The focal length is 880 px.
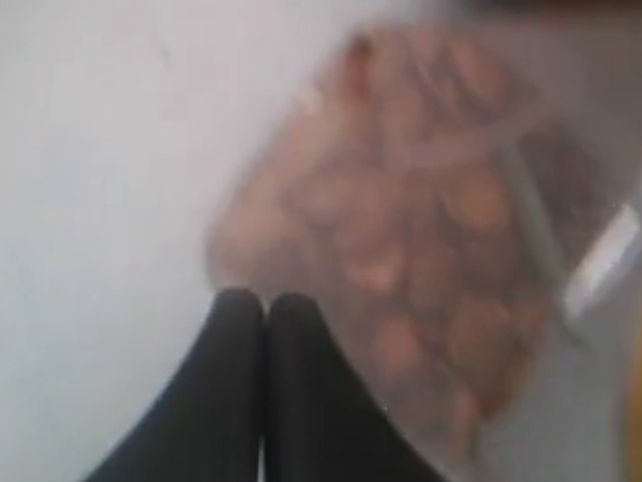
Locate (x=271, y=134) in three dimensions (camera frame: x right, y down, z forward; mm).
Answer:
(-13, -29, 239)

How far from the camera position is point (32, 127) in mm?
210

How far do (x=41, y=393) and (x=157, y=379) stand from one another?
3.0 cm

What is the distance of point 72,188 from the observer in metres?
0.217

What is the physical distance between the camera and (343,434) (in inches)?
3.44

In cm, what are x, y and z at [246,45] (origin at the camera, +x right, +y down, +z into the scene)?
(-2.0, -5.2, 23.1)

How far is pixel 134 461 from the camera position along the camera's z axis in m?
0.081

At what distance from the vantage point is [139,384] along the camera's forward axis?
234 millimetres

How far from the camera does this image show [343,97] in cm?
24.4

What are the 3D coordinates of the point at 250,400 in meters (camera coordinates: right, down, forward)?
(-0.007, 0.016, 0.093)

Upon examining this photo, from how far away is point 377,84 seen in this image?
245 mm

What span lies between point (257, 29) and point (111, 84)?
0.140 ft

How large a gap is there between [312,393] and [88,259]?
0.140m

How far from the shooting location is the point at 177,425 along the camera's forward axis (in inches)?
3.42

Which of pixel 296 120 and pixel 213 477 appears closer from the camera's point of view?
pixel 213 477

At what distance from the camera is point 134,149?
0.222 m

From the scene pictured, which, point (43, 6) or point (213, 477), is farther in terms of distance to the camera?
point (43, 6)

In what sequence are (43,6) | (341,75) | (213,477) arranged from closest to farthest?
(213,477) → (43,6) → (341,75)

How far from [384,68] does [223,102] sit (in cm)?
4.8

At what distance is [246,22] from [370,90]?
0.040m

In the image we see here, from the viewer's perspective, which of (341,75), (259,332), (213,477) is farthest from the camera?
(341,75)

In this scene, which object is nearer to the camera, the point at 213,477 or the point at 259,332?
the point at 213,477

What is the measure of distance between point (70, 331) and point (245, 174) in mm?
61
